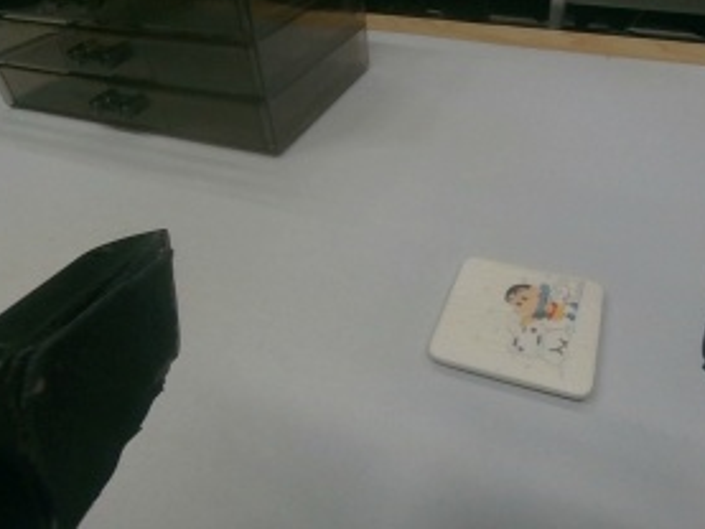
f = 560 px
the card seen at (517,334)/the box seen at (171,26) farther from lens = The box
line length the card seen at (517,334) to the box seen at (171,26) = 9.5 inches
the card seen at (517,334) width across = 2.3 inches
